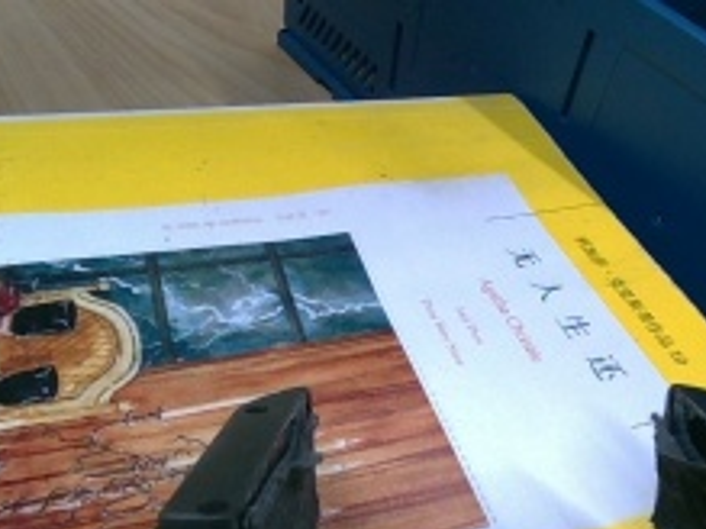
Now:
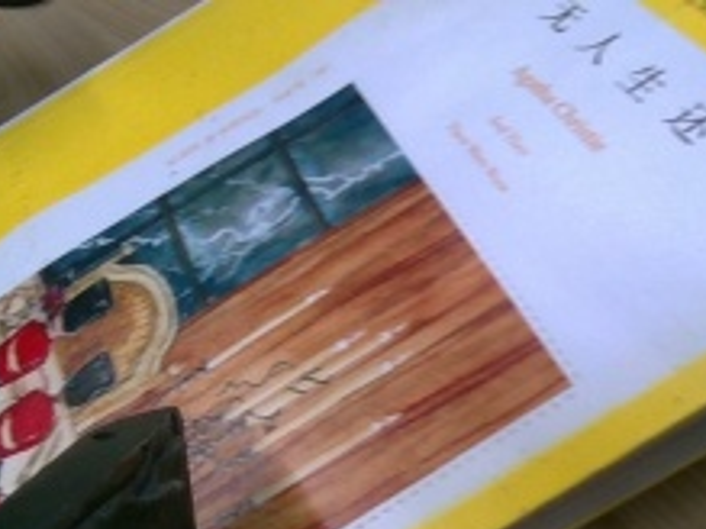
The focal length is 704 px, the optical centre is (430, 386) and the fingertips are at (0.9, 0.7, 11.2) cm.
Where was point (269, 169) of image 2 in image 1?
[261, 273]
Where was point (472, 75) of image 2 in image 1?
[449, 270]
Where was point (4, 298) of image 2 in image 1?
out of view
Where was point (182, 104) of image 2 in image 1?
[188, 183]
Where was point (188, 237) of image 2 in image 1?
[170, 298]
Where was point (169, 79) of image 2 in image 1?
[181, 155]
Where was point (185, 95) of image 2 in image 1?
[193, 176]
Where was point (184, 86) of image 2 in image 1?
[194, 168]
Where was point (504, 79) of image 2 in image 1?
[473, 282]
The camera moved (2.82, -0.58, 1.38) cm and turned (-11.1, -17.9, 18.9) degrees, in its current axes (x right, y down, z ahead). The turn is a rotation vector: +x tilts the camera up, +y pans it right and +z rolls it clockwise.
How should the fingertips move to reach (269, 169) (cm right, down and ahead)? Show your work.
In image 1: (261, 273)
Lens distortion: small
Without the rotation = (261, 273) rotated by (11.1, 17.9, -18.9) degrees = (428, 161)
Parallax in x = 428 - 269 = 159 px
Pixels from centre = 428 - 430 = -2 px
Depth = (focal length · move right - pixels from centre · move ahead) / parallax = (704 · 2.82 - (-2) · 1.38) / 159 = (1985.28 - (-2.76)) / 159 = 1988.04 / 159 = 12.5 cm
Right of the camera = (x - centre x) · depth / focal length = (269 - 430) · 12.5 / 704 = -2.9 cm
Down from the camera = (y - centre y) · depth / focal length = (169 - 386) · 12.5 / 704 = -3.9 cm
From the fingertips = (right, down, depth) - fingertips = (-2.9, -3.9, 12.5) - (0.9, 0.7, 11.2) = (-3.8, -4.6, 1.3) cm
Would closing now pinch that exact spot? no
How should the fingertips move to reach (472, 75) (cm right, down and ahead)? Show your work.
In image 1: (449, 270)
Lens distortion: small
Without the rotation = (449, 270) rotated by (11.1, 17.9, -18.9) degrees = (614, 76)
Parallax in x = 614 - 472 = 142 px
Pixels from centre = 614 - 430 = 184 px
Depth = (focal length · move right - pixels from centre · move ahead) / parallax = (704 · 2.82 - 184 · 1.38) / 142 = (1985.28 - 253.92) / 142 = 1731.36 / 142 = 12.2 cm
Right of the camera = (x - centre x) · depth / focal length = (472 - 430) · 12.2 / 704 = 0.7 cm
Down from the camera = (y - centre y) · depth / focal length = (75 - 386) · 12.2 / 704 = -5.4 cm
From the fingertips = (right, down, depth) - fingertips = (0.7, -5.4, 12.2) - (0.9, 0.7, 11.2) = (-0.2, -6.1, 1.0) cm
Would closing now pinch that exact spot? no
